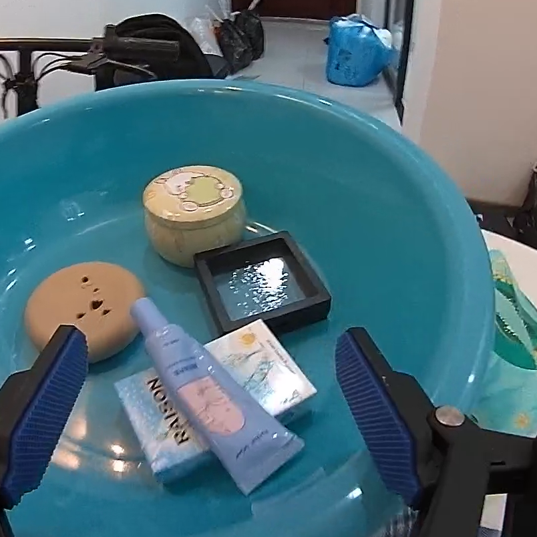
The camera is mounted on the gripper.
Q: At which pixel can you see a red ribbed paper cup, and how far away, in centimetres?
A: not in frame
Q: Point to a tan round disc.
A: (87,308)
Q: Where in the image do you see the black square tray, and how far from the camera (in centimetres)?
A: (261,289), 24.4cm
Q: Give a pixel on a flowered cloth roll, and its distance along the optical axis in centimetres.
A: no flowered cloth roll in this image
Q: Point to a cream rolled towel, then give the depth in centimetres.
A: not in the image
